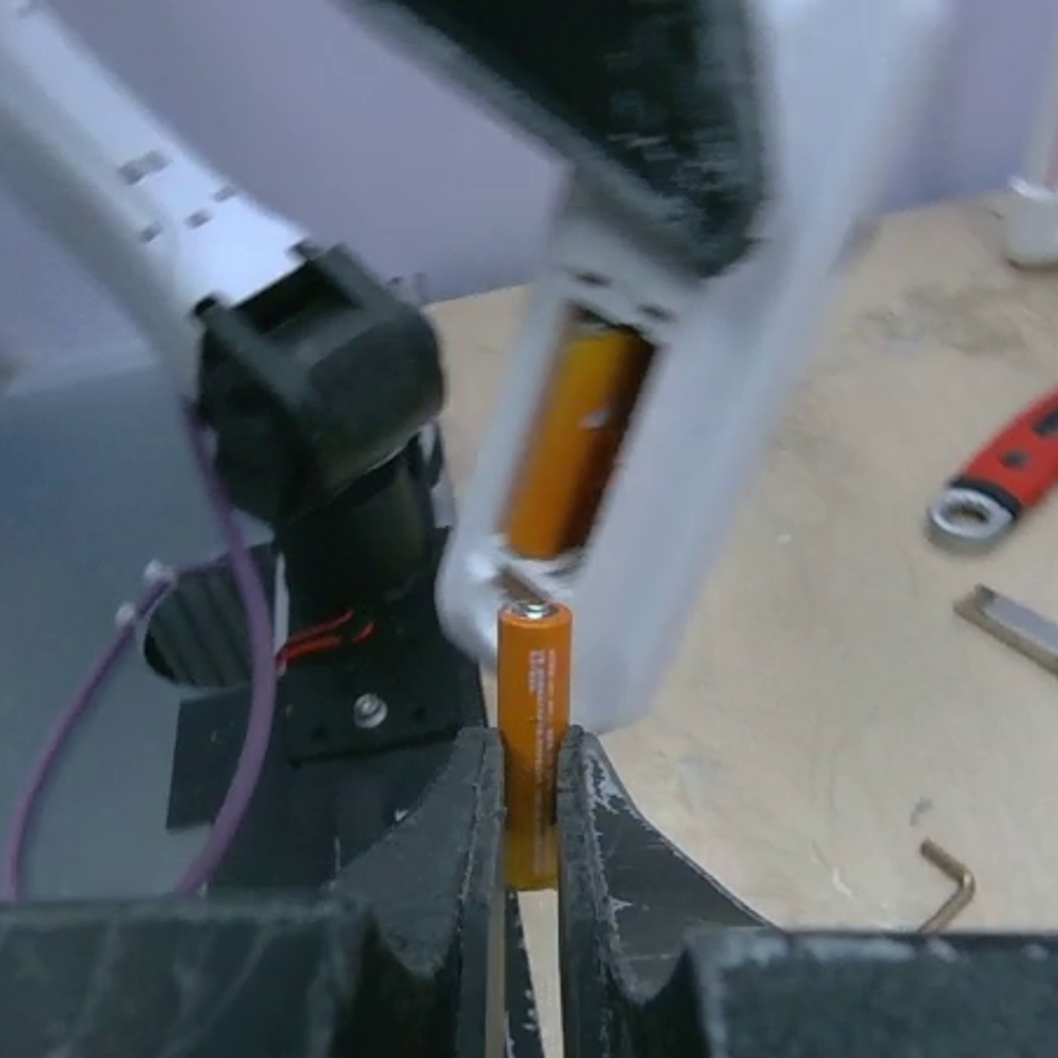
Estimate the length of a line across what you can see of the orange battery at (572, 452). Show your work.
Actual size ~ 4.1 cm
Edge pixels: (537, 559), (614, 327)
Size in pixels = sqrt((614 - 537)**2 + (559 - 327)**2) = 244 px
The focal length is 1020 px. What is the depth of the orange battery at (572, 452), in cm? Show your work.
Depth = focal length * actual size / size in pixels = 1020 * 4.1 / 244 = 17.1 cm
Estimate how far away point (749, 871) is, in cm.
33.9
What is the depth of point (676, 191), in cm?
13.6
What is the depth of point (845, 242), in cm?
14.6
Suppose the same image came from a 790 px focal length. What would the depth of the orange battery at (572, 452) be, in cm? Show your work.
Depth = focal length * actual size / size in pixels = 790 * 4.1 / 244 = 13.3 cm
